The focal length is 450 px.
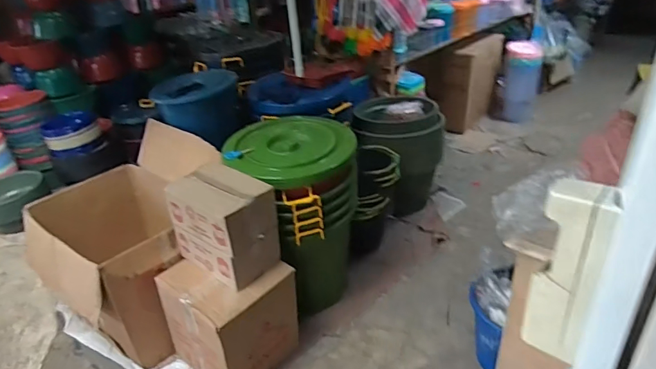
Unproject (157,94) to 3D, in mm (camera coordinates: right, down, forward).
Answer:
(-688, -361, 1806)

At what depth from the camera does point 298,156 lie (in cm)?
160.2

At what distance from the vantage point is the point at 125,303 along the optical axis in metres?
1.487

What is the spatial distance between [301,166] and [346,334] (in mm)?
714

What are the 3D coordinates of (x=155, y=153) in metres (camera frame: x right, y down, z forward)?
(-0.732, -0.130, 1.892)

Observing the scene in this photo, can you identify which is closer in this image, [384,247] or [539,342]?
[539,342]

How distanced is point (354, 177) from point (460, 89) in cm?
146.3

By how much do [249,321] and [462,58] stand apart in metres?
2.030

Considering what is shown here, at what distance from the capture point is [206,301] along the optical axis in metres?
1.389

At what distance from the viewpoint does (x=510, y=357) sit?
132.3 cm

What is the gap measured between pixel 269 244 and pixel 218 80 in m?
0.803

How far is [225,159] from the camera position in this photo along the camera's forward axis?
5.021ft

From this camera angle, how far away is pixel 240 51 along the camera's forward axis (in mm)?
2147

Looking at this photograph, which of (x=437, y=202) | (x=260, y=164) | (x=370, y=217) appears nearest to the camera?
(x=260, y=164)

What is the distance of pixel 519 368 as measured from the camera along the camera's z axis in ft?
4.284

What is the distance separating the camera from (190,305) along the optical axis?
4.480ft

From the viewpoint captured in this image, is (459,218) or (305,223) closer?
(305,223)

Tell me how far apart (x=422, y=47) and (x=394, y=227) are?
3.560ft

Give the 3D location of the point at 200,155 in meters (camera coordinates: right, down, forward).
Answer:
(-0.545, -0.125, 1.914)

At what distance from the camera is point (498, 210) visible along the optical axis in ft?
3.604

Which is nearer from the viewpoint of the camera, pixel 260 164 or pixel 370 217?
pixel 260 164

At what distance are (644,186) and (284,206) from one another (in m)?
1.172

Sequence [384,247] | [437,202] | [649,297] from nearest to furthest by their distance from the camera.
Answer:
1. [649,297]
2. [384,247]
3. [437,202]
